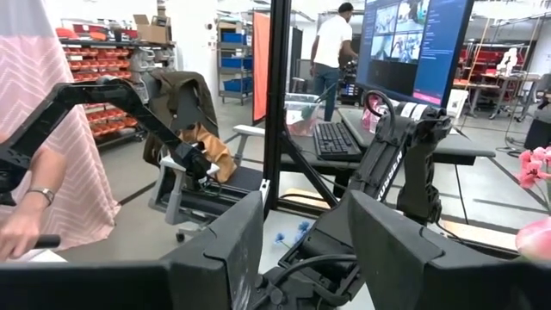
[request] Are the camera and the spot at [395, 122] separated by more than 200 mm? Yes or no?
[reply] Yes
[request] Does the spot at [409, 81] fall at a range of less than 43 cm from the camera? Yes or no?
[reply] No
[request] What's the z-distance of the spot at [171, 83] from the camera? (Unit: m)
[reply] Roughly 1.497 m
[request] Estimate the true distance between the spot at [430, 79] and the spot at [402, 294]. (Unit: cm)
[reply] Roughly 98.0 cm
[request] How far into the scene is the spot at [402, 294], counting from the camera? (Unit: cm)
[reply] Roughly 7.3 cm
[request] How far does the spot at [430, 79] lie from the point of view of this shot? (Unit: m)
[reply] Roughly 0.892 m
